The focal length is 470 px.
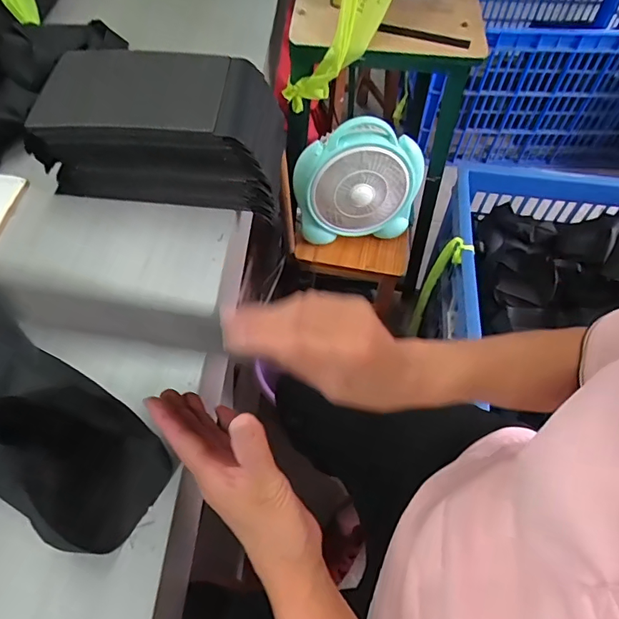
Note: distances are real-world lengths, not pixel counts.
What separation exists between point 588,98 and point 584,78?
7.6 cm

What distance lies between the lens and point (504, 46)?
1.255m

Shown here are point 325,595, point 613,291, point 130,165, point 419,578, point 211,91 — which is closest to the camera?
point 325,595

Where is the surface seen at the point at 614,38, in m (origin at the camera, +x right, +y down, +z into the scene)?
(0.847, -0.753, 1.299)

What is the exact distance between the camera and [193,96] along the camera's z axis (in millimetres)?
635

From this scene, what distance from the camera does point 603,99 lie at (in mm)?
1441

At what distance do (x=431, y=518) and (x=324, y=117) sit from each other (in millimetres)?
1372

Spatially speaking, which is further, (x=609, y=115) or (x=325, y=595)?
(x=609, y=115)

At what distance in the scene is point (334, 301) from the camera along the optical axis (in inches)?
14.00

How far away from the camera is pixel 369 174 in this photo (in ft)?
2.737

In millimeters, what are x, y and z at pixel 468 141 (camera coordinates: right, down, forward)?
(539, -568, 1585)

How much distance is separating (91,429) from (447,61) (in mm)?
761

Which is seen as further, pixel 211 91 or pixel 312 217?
pixel 312 217

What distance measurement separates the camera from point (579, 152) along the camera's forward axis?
158.8 cm

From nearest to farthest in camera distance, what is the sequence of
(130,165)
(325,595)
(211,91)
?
(325,595)
(130,165)
(211,91)

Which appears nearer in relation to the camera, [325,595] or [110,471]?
[325,595]

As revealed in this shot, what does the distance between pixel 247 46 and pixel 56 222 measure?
0.596 metres

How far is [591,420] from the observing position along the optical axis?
0.864 feet

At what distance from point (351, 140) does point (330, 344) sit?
1.893 feet

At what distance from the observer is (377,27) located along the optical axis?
0.772 meters

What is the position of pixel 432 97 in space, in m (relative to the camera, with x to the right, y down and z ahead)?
(0.377, -0.648, 1.431)

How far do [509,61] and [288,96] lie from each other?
32.41 inches

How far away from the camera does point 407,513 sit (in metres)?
0.463
